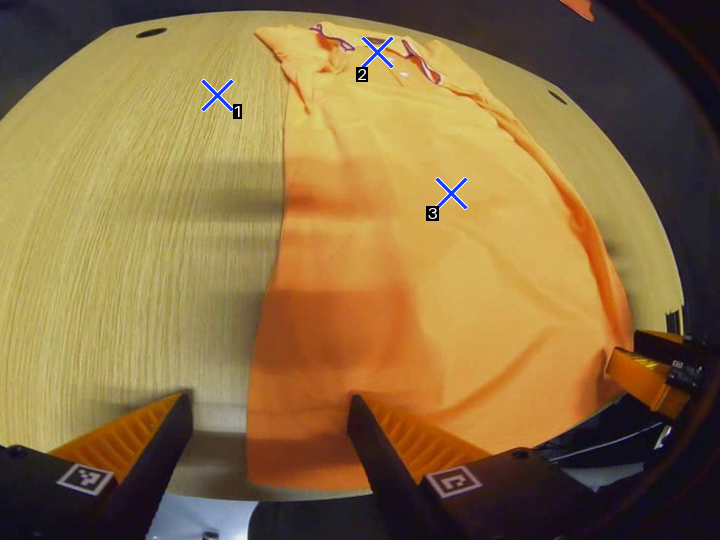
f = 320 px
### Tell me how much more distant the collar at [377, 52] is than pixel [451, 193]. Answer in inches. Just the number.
4.5

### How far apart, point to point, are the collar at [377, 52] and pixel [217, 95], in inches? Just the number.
10.0

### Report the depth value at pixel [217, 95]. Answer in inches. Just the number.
8.9

